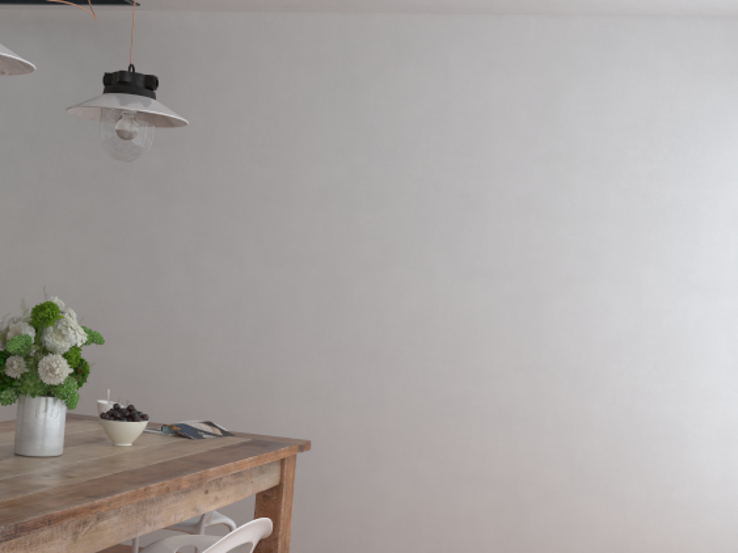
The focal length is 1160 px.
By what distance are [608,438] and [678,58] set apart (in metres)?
1.61

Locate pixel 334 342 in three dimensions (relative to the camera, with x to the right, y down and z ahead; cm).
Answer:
(-15, 30, 520)

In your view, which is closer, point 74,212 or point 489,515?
point 489,515

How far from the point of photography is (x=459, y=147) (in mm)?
5059

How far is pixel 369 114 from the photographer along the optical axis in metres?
5.19

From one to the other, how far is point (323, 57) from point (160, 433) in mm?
2091

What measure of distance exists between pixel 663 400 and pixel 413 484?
114cm

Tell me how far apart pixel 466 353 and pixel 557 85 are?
1.21 metres

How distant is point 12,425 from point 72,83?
90.0 inches

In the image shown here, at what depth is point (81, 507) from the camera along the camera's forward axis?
8.60 feet

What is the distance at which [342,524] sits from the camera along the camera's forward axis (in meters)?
5.16

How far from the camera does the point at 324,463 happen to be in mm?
5192

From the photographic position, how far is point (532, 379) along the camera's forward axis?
492 centimetres

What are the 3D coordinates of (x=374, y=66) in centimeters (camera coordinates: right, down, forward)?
(2, -94, 519)

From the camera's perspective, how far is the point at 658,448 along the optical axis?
4753mm

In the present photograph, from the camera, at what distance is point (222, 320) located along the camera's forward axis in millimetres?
5368

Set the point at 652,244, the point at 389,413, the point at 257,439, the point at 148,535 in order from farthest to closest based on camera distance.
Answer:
1. the point at 148,535
2. the point at 389,413
3. the point at 652,244
4. the point at 257,439

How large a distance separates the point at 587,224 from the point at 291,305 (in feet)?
4.52

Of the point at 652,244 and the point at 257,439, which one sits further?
the point at 652,244

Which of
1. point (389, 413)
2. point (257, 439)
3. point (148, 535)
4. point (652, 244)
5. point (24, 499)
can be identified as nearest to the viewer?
point (24, 499)

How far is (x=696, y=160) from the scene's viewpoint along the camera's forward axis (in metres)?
4.75

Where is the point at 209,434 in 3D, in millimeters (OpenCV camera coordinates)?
(-537, 532, 3936)
